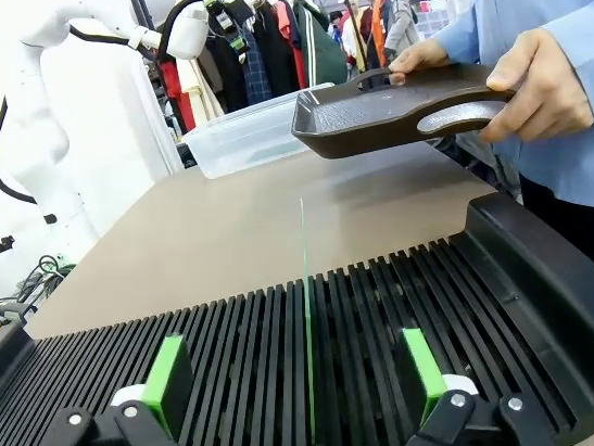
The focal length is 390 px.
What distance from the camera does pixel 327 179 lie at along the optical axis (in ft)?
1.813

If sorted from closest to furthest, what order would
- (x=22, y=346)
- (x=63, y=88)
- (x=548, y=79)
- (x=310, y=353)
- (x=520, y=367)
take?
(x=520, y=367)
(x=310, y=353)
(x=548, y=79)
(x=22, y=346)
(x=63, y=88)

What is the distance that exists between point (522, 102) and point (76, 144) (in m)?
2.060

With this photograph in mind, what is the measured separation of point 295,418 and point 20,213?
5.566 ft

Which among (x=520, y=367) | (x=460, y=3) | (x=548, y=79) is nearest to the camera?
(x=520, y=367)

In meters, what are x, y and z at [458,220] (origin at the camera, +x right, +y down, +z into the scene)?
(0.144, -0.002, 0.330)

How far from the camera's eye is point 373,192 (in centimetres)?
45.5

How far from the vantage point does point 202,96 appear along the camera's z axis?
1.879 m

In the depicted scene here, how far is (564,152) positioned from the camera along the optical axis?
328mm

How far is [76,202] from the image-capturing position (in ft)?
2.932

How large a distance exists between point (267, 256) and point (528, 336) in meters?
0.256

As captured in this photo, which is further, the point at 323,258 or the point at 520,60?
the point at 323,258

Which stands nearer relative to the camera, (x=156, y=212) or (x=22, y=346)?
(x=22, y=346)

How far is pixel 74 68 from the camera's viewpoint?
5.491 ft

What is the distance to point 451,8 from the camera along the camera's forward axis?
208.1cm

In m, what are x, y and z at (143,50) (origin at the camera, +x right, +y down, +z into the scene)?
(-0.371, -0.424, 0.846)

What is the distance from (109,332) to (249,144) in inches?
20.18

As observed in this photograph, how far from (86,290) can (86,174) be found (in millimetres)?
1679

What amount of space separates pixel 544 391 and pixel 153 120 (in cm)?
225.3

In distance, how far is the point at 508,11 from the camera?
340 mm

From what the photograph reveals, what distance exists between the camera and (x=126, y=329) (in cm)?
29.7

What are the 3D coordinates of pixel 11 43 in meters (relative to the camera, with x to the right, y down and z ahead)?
(-0.681, -0.435, 0.691)

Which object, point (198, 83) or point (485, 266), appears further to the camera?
point (198, 83)
